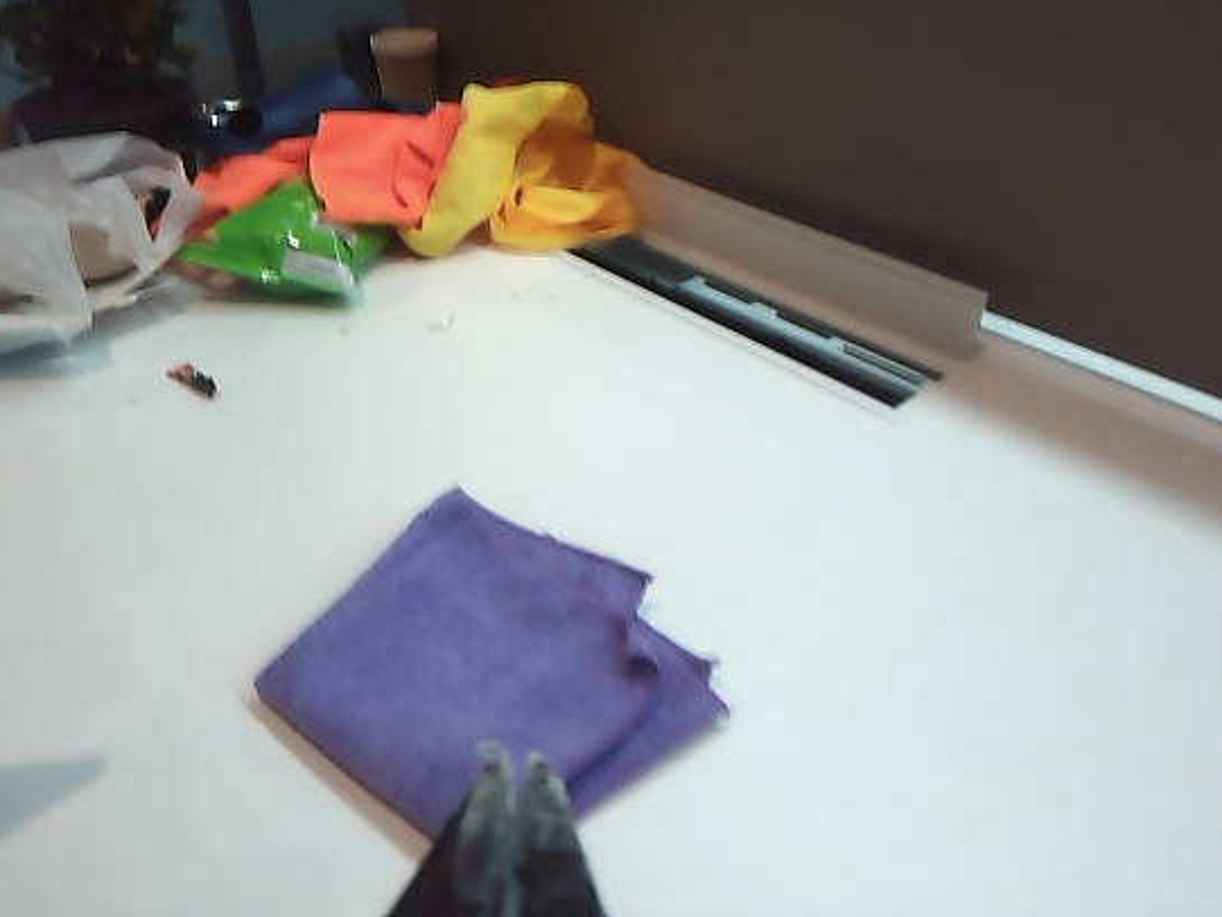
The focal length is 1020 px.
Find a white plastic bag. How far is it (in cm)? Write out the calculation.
Location: (19, 238)
Edge pixels: (21, 147), (54, 343)
Size in pixels = √((54 - 21)² + (343 - 147)²) = 199 px
True size ≈ 14.8 cm
Distance = focal length × true size / size in pixels = 1020 × 14.8 / 199 = 75.9 cm
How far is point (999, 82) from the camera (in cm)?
66.9
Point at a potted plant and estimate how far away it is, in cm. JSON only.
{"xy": [75, 3], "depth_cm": 84.0}
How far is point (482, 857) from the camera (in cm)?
8.7
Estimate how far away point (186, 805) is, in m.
0.44
